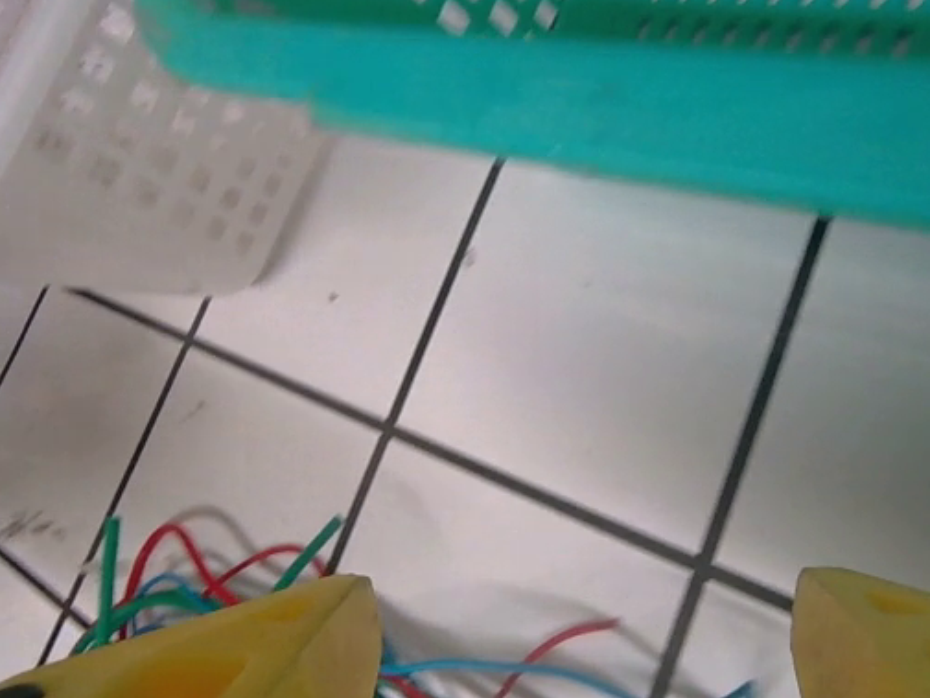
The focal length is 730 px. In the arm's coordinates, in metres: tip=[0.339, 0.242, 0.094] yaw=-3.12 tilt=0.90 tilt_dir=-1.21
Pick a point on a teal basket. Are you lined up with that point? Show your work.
Teal basket: at (755, 10)
Spot straight below the gripper: (726, 611)
Error right in the image ≈ 0.024 m
Error up in the image ≈ 0.156 m
Image right, in the arm's axes = (cos(yaw), sin(yaw)) = (cos(-3.12), sin(-3.12)) = (-1.000, -0.022)
Image up, in the arm's axes = (-sin(yaw), cos(yaw)) = (0.022, -1.000)
Move = error right · image right + error up · image up = 0.024 · (-1.000, -0.022) + 0.156 · (0.022, -1.000) = (-0.021, -0.157) m
Goal = tip + move = (0.339, 0.242) + (-0.021, -0.157) = (0.318, 0.085) m
Distance to move = √((-0.021)² + (-0.157)²) = 0.158 m
Lined up (within 0.02 m)? 0.158 ≥ 0.02, so no
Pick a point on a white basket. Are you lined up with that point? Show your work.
White basket: at (129, 177)
Spot straight below the gripper: (726, 611)
Error right in the image ≈ -0.125 m
Error up in the image ≈ 0.105 m
Image right, in the arm's axes = (cos(yaw), sin(yaw)) = (cos(-3.12), sin(-3.12)) = (-1.000, -0.022)
Image up, in the arm's axes = (-sin(yaw), cos(yaw)) = (0.022, -1.000)
Move = error right · image right + error up · image up = -0.125 · (-1.000, -0.022) + 0.105 · (0.022, -1.000) = (0.127, -0.102) m
Goal = tip + move = (0.339, 0.242) + (0.127, -0.102) = (0.466, 0.140) m
Distance to move = √(0.127² + (-0.102)²) = 0.163 m
Lined up (within 0.02 m)? 0.163 ≥ 0.02, so no
